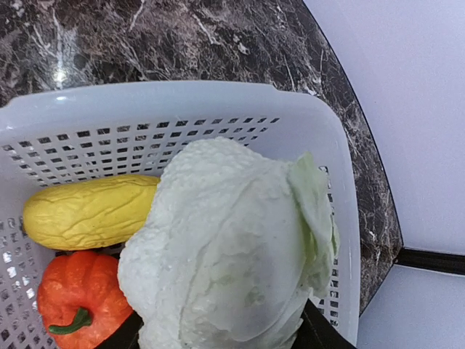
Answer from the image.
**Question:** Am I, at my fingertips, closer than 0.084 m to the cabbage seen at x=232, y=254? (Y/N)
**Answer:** Y

